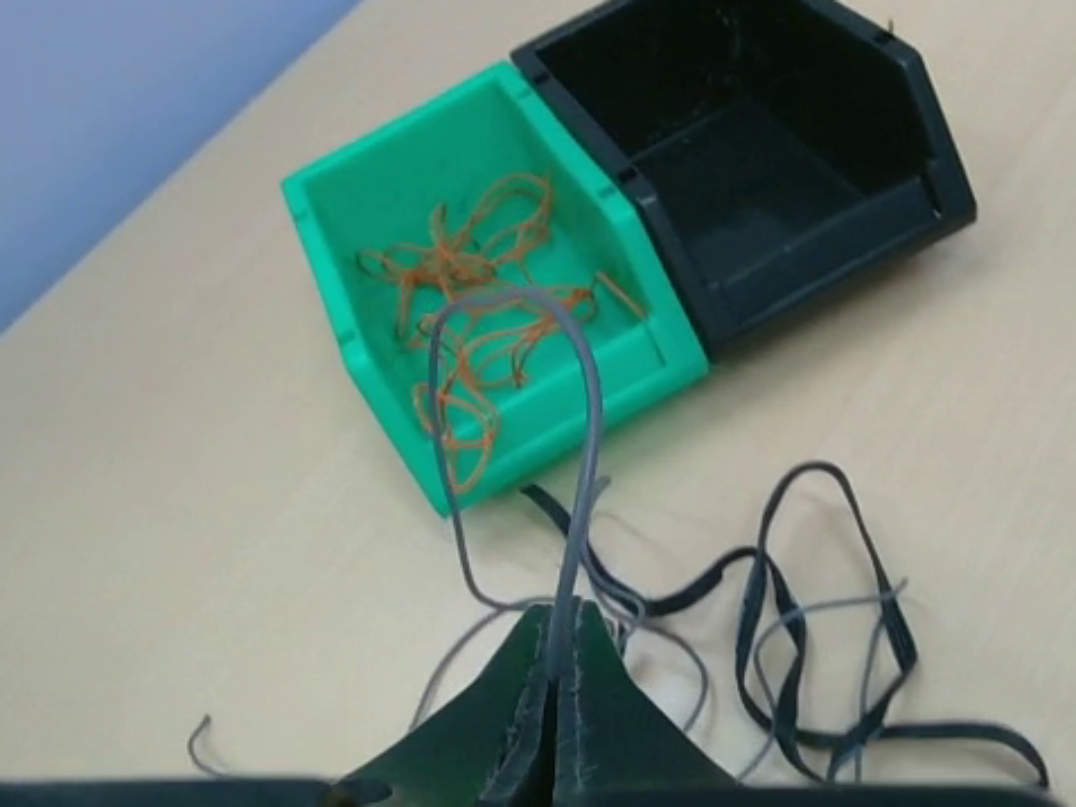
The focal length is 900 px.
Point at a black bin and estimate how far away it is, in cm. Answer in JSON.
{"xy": [774, 136], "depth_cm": 43.9}
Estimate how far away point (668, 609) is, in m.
0.312
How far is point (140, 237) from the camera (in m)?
0.575
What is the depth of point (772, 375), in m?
0.364
